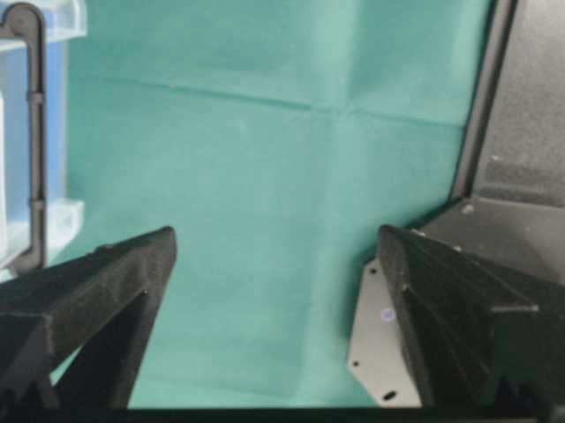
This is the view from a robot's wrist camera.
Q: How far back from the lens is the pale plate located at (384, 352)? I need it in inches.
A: Depth: 16.8in.
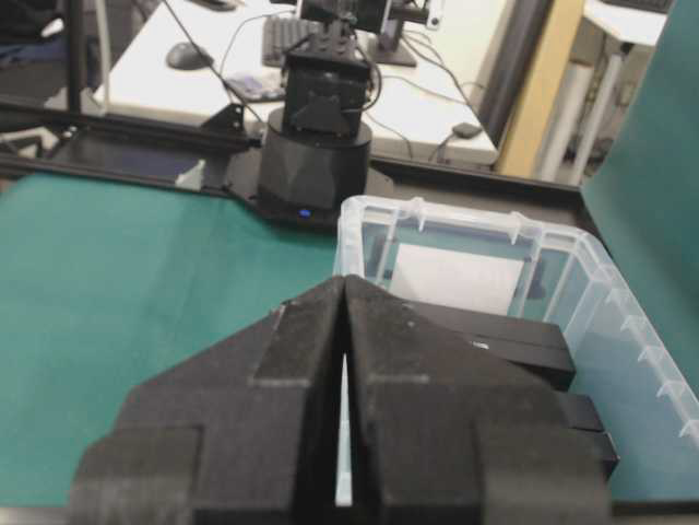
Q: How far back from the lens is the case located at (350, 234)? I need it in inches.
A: Depth: 18.5in.
